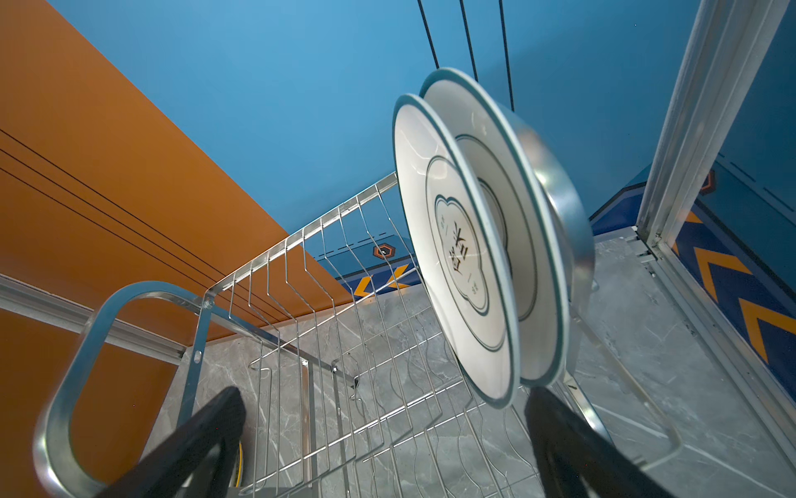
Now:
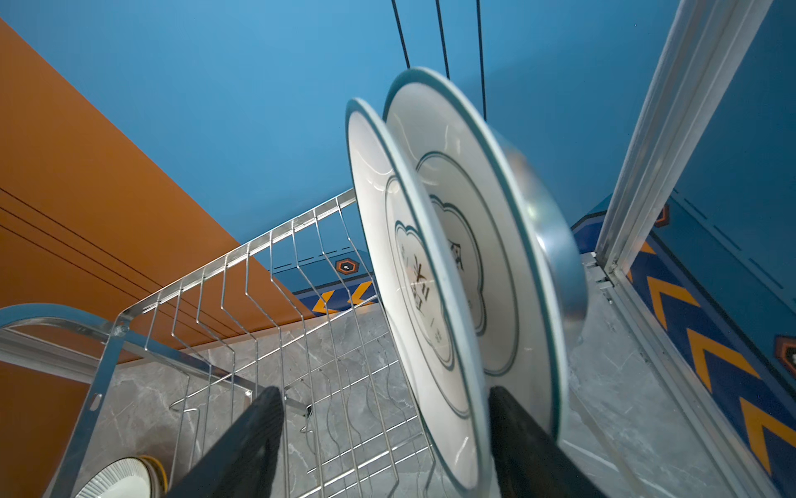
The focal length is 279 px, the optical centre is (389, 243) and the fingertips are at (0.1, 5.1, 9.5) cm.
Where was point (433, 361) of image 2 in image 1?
[467, 313]
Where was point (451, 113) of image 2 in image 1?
[474, 102]
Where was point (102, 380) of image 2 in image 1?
[199, 342]
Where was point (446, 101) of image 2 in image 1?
[469, 93]
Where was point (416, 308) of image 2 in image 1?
[454, 269]
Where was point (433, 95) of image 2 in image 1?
[458, 89]
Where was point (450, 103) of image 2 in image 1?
[473, 95]
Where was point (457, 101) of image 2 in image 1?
[478, 94]
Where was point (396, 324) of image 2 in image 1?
[434, 290]
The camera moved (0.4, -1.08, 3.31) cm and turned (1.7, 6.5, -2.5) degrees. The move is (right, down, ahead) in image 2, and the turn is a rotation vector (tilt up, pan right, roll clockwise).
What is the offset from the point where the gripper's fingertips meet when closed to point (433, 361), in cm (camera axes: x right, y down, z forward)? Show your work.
Match in image 1: (467, 313)
Lens distortion: small
With the camera's turn undone = (467, 313) rotated by (-1.7, -6.5, 2.5) degrees = (431, 323)
Shift in y = 323 − 361 = -38 px
Pixels from centre = 323 − 243 = 80 px
Depth = (focal length × move down − pixels from centre × move ahead) / shift = (279 × (-1.08) − 80 × 3.31) / (-38) = (-301.32 − 264.8) / (-38) = -566.12 / (-38) = 14.9 cm
Right of the camera ≈ 2.3 cm
Down from the camera ≈ 5.9 cm
Offset = (right, down, depth) − fingertips = (2.3, 5.9, 14.9) − (0.1, 5.1, 9.5) = (2.2, 0.8, 5.4) cm
Would closing now pinch that exact spot? no
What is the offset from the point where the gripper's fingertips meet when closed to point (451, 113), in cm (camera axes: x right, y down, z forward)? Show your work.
Match in image 1: (474, 102)
Lens distortion: small
With the camera's turn undone = (474, 102) rotated by (-1.7, -6.5, 2.5) degrees = (445, 119)
Shift in x = 445 − 451 = -6 px, too small to triangulate
Depth ≈ 9.8 cm
Right of the camera ≈ 2.2 cm
Down from the camera ≈ -4.3 cm
Offset = (right, down, depth) − fingertips = (2.2, -4.3, 9.8) − (0.1, 5.1, 9.5) = (2.1, -9.4, 0.3) cm
Would closing now pinch that exact spot? no
